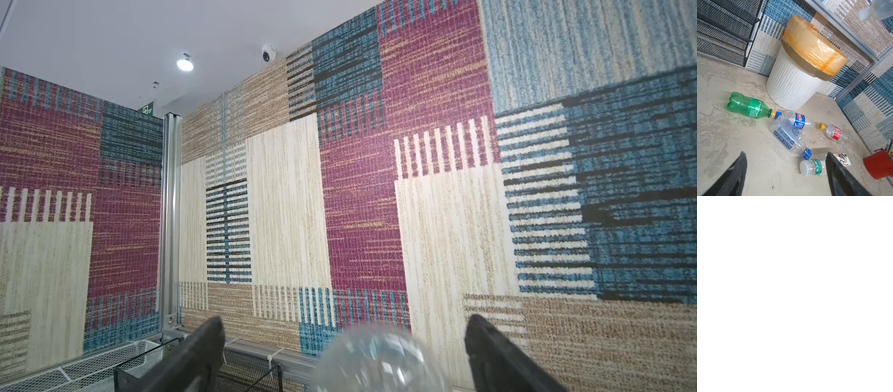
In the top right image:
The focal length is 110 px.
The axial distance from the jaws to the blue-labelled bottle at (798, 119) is 27.8 cm.
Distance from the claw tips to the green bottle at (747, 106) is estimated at 28.1 cm.
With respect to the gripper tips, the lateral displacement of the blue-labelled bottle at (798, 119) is 5.2 cm to the right.
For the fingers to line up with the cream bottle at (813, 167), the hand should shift 8.6 cm to the right.
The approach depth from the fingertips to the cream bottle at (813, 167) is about 14.2 cm.
